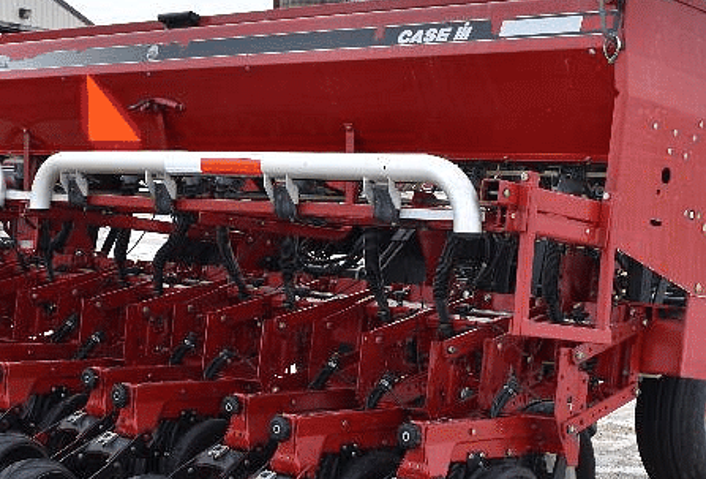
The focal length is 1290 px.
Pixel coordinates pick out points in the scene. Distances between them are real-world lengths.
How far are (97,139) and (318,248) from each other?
1085 millimetres

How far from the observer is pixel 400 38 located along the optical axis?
442cm

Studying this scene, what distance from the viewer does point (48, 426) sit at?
477 centimetres

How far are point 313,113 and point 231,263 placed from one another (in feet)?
2.04

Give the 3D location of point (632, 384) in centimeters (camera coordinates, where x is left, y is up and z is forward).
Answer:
(-94, -49, 434)

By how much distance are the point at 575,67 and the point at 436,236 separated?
104 cm

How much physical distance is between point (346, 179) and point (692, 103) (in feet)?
4.05

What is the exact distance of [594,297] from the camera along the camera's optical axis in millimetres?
4211

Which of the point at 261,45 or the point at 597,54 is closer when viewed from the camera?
the point at 597,54

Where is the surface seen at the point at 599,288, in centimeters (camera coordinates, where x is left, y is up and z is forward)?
(-73, -15, 383)

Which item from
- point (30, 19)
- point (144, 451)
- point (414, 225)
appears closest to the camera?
point (414, 225)

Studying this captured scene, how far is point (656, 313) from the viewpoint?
4.32m

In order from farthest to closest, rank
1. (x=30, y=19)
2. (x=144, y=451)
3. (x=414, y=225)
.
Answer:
(x=30, y=19) > (x=144, y=451) > (x=414, y=225)

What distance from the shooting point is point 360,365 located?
172 inches

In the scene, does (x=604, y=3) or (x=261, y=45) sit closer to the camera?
(x=604, y=3)

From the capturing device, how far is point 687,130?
13.6ft

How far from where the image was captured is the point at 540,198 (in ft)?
11.6

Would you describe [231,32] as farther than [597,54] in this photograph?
Yes

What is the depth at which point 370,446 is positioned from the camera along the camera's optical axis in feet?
13.3

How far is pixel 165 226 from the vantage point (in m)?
5.41

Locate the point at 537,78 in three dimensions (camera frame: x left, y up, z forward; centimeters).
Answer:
(-59, 51, 414)

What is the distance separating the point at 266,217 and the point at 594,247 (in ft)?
3.59

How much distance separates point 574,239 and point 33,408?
93.5 inches
